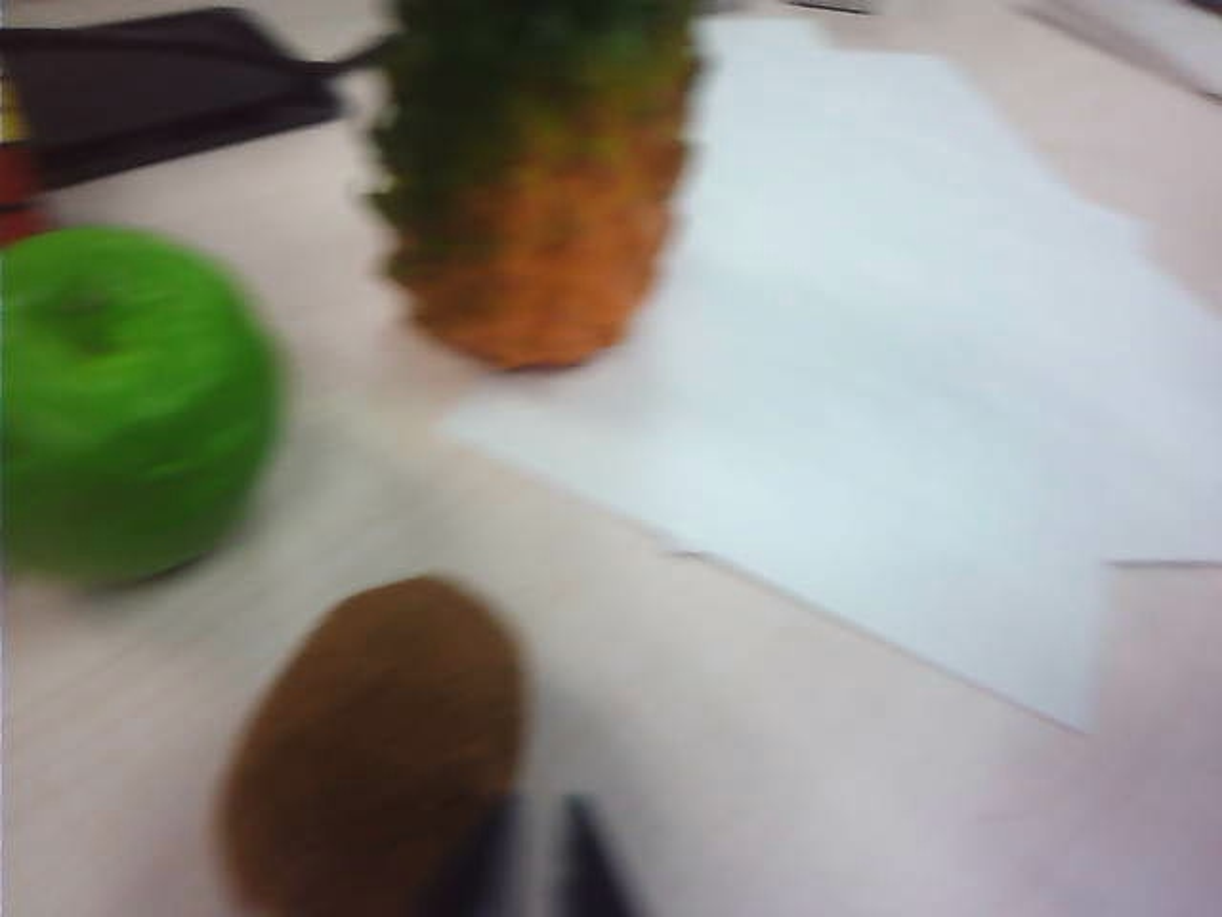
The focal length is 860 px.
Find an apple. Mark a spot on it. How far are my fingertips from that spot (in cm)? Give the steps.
Where the fingertips would meet: pixel (542, 808), depth ≈ 9.5 cm
Apple: pixel (142, 371), depth ≈ 18.1 cm
Ahead = object depth − fingertip depth = 18.1 − 9.5 = 8.6 cm
Right of the fingertips ≈ -9.1 cm
Down from the fingertips ≈ -5.6 cm
Distance = √(ahead² + right² + down²) = √(8.6² + (-9.1)² + (-5.6)²) = 13.7 cm
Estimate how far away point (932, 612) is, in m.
0.255
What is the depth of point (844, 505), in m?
0.276
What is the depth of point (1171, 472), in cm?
31.3
